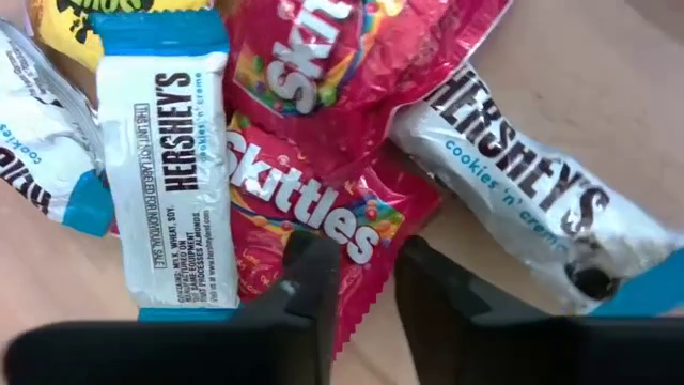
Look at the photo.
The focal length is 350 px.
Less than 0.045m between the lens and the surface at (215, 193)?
no
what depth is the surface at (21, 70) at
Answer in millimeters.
about 115mm
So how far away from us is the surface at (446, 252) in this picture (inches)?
about 4.0in
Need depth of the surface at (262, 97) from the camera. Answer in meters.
about 0.094m
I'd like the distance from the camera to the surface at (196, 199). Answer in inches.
about 3.7in
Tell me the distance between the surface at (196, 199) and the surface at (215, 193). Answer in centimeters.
about 0.5cm
